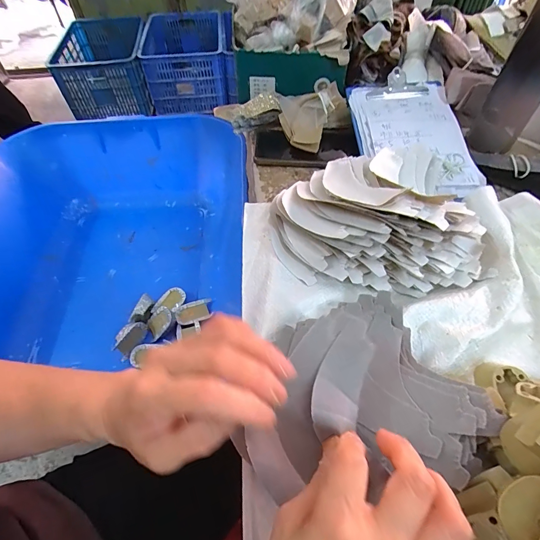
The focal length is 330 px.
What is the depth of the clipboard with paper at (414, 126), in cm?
47.3
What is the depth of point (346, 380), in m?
0.235
